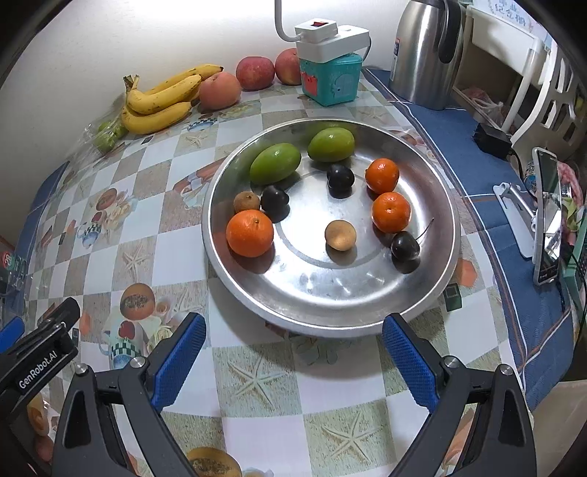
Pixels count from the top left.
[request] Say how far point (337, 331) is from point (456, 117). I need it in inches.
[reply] 17.4 in
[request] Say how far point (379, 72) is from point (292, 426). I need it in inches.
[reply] 24.5 in
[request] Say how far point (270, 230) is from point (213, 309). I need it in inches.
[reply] 3.2 in
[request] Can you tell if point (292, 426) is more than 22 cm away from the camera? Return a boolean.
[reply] false
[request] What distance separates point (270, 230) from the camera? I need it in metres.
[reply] 0.178 m
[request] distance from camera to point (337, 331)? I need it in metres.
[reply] 0.135 m
